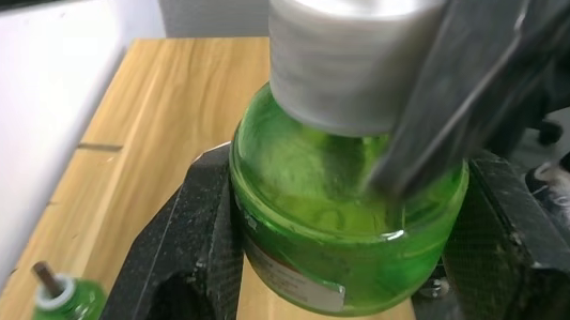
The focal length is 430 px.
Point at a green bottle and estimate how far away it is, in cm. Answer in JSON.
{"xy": [339, 250], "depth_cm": 6.2}
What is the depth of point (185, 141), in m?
0.422
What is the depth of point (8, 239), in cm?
32.2
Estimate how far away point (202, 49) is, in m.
0.569
